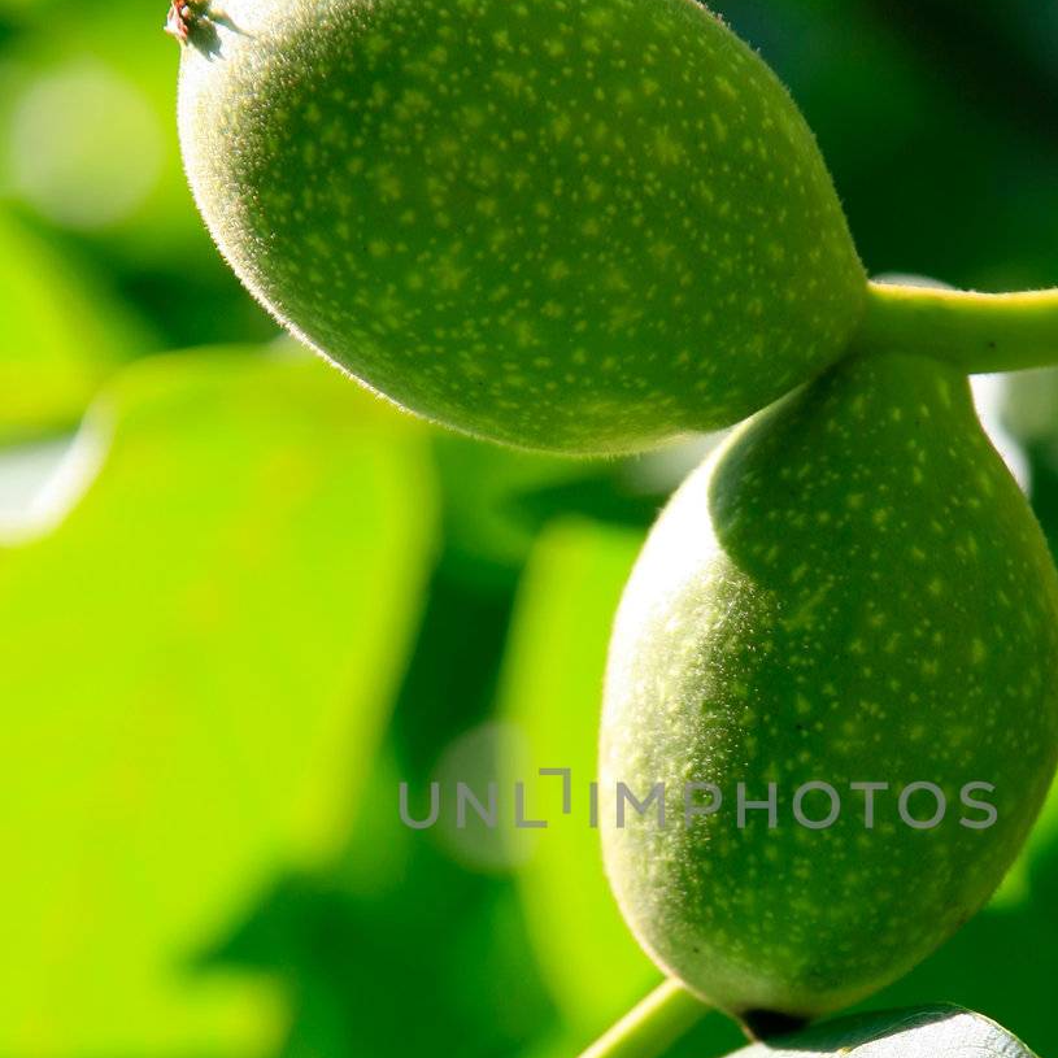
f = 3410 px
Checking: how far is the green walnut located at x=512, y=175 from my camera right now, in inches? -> 9.0
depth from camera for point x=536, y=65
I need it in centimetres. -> 22.9
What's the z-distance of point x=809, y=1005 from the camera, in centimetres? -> 25.0
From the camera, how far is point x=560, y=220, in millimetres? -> 229
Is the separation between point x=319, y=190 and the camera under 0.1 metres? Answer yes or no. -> no
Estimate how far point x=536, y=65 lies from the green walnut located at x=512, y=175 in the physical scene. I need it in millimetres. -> 8
